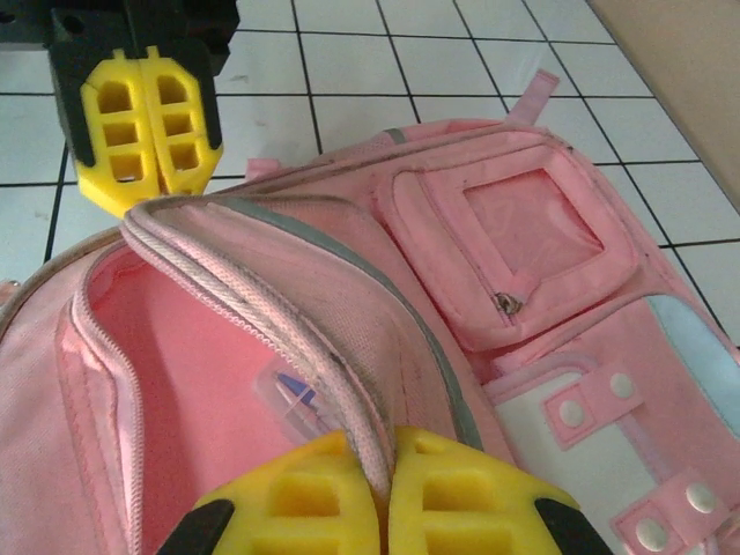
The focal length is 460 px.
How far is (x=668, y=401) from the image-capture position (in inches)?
9.15

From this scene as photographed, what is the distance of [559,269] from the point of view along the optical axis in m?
0.264

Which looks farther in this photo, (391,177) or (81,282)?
(391,177)

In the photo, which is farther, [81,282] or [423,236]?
[423,236]

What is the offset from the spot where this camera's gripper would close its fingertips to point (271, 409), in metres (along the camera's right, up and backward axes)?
(-0.041, -0.015, -0.085)

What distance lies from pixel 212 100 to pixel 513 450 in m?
0.194

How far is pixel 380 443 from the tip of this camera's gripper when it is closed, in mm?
23

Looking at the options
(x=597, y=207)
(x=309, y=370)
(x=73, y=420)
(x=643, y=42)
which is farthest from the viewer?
(x=643, y=42)

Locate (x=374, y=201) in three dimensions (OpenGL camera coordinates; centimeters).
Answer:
(0.2, 4.4, -25.0)

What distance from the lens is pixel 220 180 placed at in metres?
0.364

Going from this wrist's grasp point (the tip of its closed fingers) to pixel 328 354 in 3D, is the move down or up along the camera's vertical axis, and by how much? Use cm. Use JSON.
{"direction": "up", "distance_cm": 2.2}

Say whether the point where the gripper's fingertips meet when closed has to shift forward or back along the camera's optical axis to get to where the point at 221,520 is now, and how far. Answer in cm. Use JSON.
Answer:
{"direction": "back", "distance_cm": 3.4}

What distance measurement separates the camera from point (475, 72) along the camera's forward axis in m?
0.493

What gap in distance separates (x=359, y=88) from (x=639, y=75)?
1.167 feet

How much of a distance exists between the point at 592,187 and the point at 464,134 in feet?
0.298

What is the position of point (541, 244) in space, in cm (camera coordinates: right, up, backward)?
(10.3, 2.3, -27.3)

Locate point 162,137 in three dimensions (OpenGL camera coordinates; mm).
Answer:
(-77, 54, -168)

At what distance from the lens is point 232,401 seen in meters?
0.176

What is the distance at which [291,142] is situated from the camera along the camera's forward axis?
0.397 m

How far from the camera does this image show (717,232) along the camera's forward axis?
0.425 metres

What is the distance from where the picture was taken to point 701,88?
1.655 ft

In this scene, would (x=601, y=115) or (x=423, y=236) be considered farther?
(x=601, y=115)

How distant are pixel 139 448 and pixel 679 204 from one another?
0.491 m

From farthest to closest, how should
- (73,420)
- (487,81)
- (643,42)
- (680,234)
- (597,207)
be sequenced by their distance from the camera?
(643,42)
(487,81)
(680,234)
(597,207)
(73,420)

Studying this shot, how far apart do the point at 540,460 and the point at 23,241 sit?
350mm

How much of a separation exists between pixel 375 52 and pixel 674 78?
14.06 inches

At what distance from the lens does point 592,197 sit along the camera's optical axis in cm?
29.4
